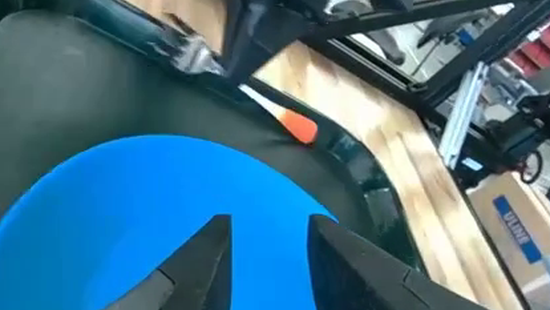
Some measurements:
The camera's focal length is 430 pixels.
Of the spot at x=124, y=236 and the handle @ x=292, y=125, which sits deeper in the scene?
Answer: It would be the handle @ x=292, y=125.
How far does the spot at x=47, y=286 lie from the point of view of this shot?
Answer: Around 164 mm.
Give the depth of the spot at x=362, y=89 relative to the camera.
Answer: Its depth is about 587 mm.
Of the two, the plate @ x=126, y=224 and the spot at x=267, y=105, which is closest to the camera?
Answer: That's the plate @ x=126, y=224.
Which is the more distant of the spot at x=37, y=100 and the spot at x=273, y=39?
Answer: The spot at x=273, y=39.
